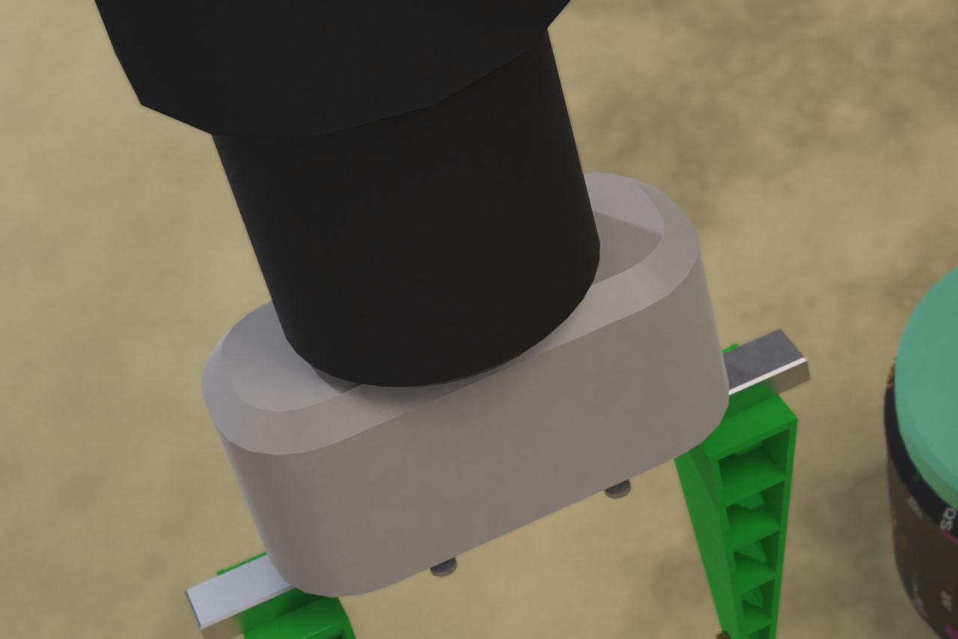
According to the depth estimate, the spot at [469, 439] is 389 millimetres from the camera.
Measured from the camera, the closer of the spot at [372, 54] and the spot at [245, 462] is the spot at [372, 54].
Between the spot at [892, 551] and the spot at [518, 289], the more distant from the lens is the spot at [892, 551].
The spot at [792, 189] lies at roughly 694 millimetres from the camera.
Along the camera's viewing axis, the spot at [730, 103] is 713 millimetres out.
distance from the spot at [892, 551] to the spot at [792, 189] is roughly 120 millimetres
